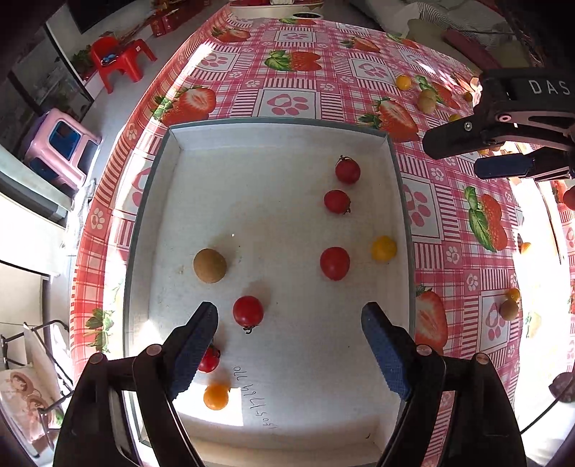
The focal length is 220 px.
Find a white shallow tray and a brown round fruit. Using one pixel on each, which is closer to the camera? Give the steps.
White shallow tray: pixel (288, 140), depth ≈ 19.2 cm
Brown round fruit: pixel (209, 265), depth ≈ 14.8 cm
Compare the depths: 14.8 < 19.2
Closer: brown round fruit
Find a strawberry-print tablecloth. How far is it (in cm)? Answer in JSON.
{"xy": [295, 72], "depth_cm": 23.9}
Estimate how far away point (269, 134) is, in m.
0.185
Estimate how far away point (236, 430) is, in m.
0.132
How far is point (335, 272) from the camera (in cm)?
15.2
